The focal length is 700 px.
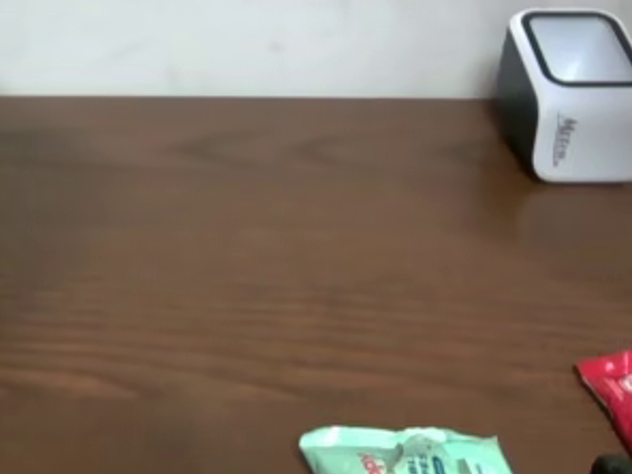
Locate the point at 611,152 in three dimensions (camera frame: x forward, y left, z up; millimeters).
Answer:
(482, -194, 56)

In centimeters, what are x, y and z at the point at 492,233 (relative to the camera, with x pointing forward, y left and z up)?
(44.6, -10.8, 0.2)

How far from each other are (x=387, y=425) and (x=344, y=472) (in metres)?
0.05

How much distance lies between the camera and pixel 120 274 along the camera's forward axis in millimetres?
387

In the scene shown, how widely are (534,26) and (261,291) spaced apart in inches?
11.63

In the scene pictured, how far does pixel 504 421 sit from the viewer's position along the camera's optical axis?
0.32 meters

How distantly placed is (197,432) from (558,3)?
467 millimetres

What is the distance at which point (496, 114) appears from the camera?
0.60m

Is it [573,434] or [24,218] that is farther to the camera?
[24,218]

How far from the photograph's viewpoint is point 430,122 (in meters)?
0.58

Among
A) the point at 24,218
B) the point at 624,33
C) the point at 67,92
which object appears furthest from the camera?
the point at 67,92

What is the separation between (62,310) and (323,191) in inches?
7.72

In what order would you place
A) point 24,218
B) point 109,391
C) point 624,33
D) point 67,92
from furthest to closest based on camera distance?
point 67,92, point 624,33, point 24,218, point 109,391

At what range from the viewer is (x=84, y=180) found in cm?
47.2

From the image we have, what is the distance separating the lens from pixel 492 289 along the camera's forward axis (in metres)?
0.40

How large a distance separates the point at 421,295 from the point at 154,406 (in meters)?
0.16

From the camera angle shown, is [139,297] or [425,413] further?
[139,297]

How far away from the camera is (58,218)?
0.43 metres

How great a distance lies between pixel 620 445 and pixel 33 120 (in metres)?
0.47

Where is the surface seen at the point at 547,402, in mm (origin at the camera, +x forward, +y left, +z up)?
(331, -106, -77)

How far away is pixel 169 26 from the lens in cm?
56.7

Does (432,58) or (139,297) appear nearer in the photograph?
(139,297)

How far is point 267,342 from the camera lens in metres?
0.35
